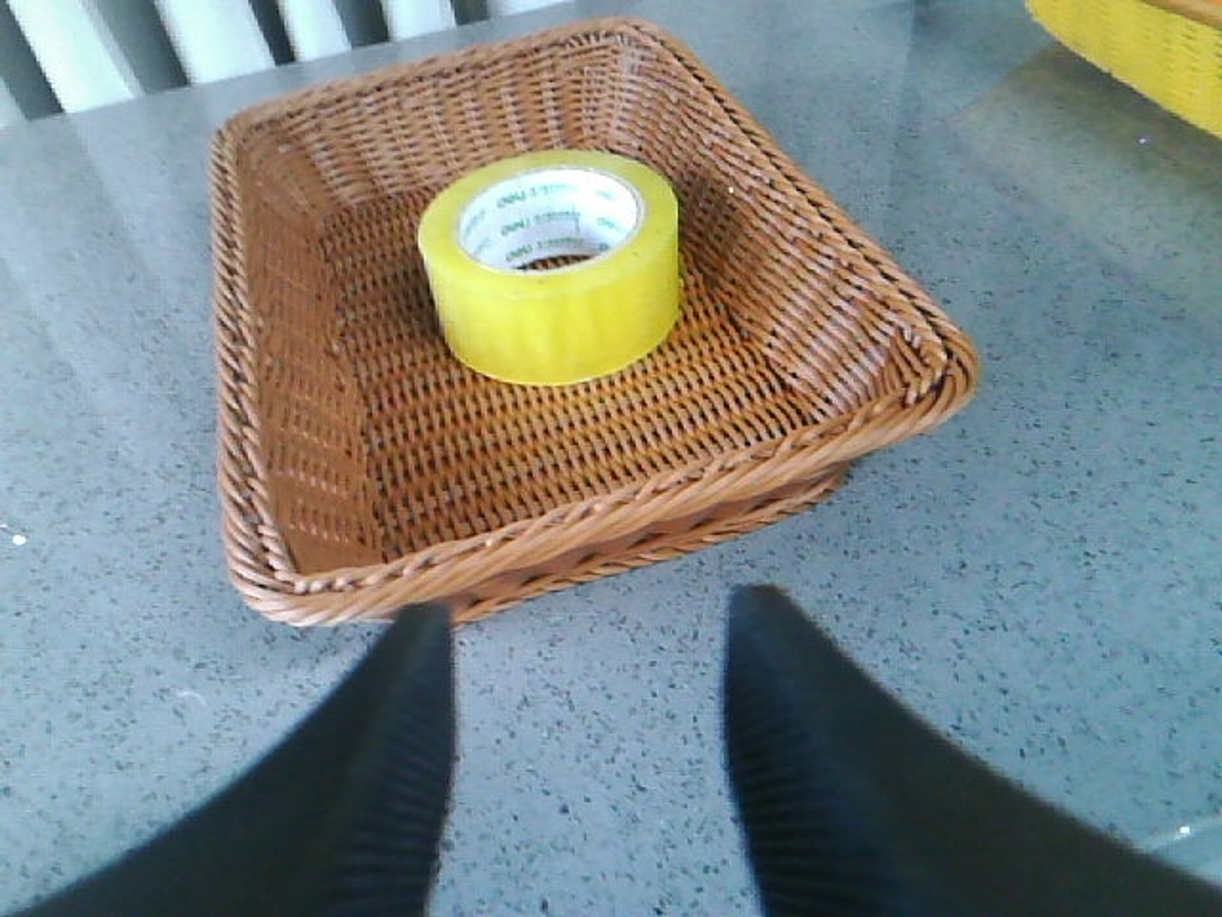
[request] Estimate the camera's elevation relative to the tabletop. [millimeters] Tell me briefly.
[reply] The camera is 277 millimetres above the tabletop.
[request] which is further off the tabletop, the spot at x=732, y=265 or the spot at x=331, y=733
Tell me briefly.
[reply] Of the spot at x=732, y=265 and the spot at x=331, y=733, the spot at x=331, y=733 is higher.
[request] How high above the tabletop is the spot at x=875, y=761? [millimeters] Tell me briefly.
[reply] The spot at x=875, y=761 is 201 millimetres above the tabletop.
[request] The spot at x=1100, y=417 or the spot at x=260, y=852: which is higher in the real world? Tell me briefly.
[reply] The one that's higher is the spot at x=260, y=852.
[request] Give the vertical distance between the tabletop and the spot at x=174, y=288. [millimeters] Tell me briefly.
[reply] Relative to the tabletop, the height of the spot at x=174, y=288 is 0 millimetres.
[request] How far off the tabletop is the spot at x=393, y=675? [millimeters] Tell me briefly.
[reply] Relative to the tabletop, the height of the spot at x=393, y=675 is 194 millimetres.
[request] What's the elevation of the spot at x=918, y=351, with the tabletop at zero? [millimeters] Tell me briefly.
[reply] The spot at x=918, y=351 is 59 millimetres above the tabletop.
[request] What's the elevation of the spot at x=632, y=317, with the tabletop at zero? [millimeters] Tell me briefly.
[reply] Relative to the tabletop, the height of the spot at x=632, y=317 is 36 millimetres.
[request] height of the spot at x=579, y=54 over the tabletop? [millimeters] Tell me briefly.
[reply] Relative to the tabletop, the height of the spot at x=579, y=54 is 54 millimetres.
